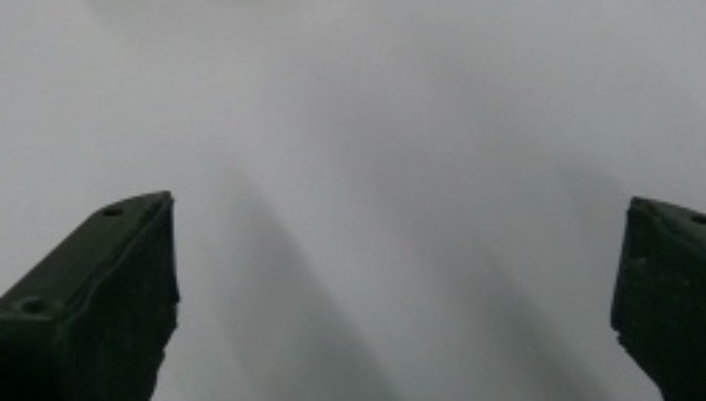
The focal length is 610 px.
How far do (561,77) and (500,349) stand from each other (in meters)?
0.063

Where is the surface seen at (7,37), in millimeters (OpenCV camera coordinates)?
(-90, -42, 153)

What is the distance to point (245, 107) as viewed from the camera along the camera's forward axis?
14.2cm

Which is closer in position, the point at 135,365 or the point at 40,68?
the point at 135,365

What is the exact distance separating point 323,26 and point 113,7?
0.056 m

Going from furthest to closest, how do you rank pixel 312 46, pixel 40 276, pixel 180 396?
pixel 312 46
pixel 180 396
pixel 40 276

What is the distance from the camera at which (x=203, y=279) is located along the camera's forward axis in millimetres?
130

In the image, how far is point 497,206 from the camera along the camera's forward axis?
13.1 centimetres

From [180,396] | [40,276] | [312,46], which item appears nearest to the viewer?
[40,276]

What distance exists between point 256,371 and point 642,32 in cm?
11.5

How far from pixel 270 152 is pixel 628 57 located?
85 mm

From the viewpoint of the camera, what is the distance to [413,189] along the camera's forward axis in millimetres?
134

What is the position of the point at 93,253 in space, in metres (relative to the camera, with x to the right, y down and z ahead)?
(-0.032, 0.006, 0.073)

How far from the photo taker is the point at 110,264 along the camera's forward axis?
7.2cm

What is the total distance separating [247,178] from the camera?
0.449ft

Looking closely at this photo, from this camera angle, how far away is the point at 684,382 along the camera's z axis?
0.079 metres

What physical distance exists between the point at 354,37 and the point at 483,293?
6.7 cm

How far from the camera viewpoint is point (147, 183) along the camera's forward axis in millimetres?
138

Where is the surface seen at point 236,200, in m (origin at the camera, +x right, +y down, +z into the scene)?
(-0.026, 0.000, 0.135)

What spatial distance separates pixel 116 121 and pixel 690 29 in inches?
5.36

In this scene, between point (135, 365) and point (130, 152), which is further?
point (130, 152)

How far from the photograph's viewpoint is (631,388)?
0.119 m
